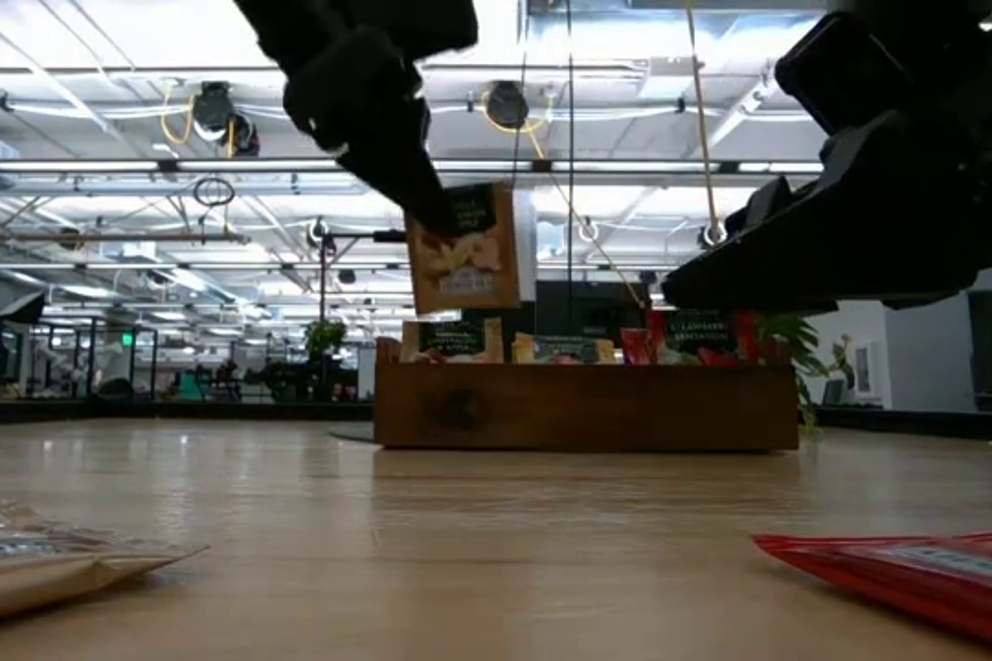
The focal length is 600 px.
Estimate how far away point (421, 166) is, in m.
0.34
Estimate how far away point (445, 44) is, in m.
0.36
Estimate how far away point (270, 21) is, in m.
0.32
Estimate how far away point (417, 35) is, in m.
0.33
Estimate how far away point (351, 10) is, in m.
0.25
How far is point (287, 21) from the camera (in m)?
0.32
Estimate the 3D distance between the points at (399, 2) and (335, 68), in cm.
8.6
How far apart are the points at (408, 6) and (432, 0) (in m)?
0.01
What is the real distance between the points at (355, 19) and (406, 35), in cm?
8.3
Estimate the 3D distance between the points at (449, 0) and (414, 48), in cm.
4.4
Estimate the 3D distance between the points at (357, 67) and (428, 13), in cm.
8.6
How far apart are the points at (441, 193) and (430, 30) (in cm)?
8.8
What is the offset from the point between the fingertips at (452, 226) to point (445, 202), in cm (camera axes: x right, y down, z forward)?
-0.4, -1.2, -1.0
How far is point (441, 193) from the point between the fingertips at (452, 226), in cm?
2.2
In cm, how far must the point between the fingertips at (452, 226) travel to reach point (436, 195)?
2.2
